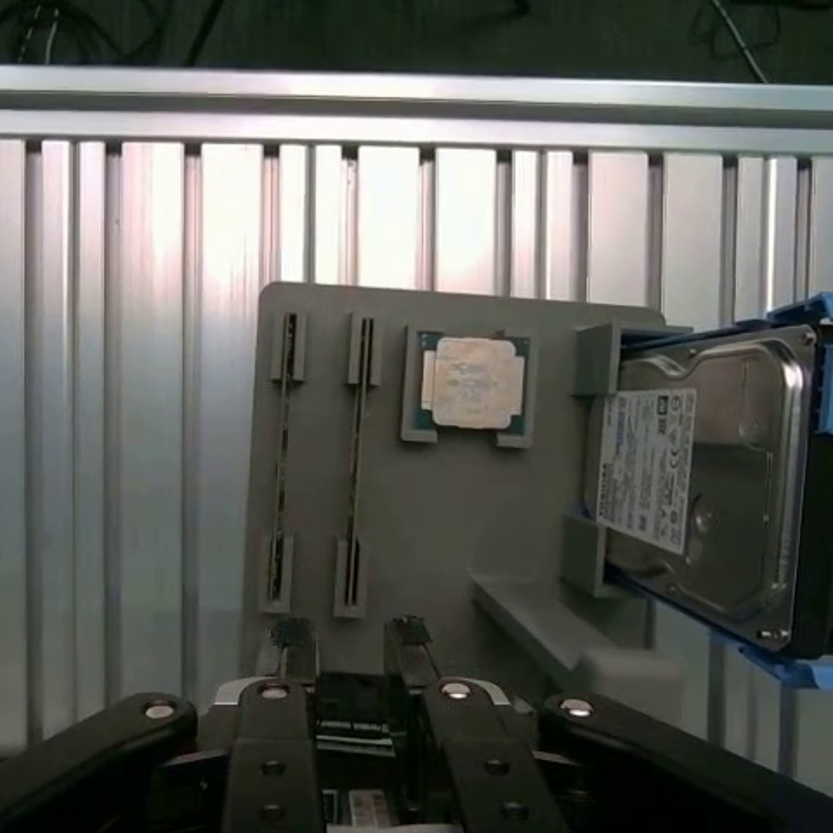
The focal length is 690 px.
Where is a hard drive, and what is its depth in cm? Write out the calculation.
Location: (722, 498)
Opposite edges: (721, 334), (721, 629)
Size in pixels = 629 − 334 = 295 px
True size ≈ 10.2 cm
Depth = focal length × true size ÷ size in pixels = 690 × 10.2 ÷ 295 = 23.9 cm
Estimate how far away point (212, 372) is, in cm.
34.5
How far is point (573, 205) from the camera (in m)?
0.35
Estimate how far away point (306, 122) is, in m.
0.35
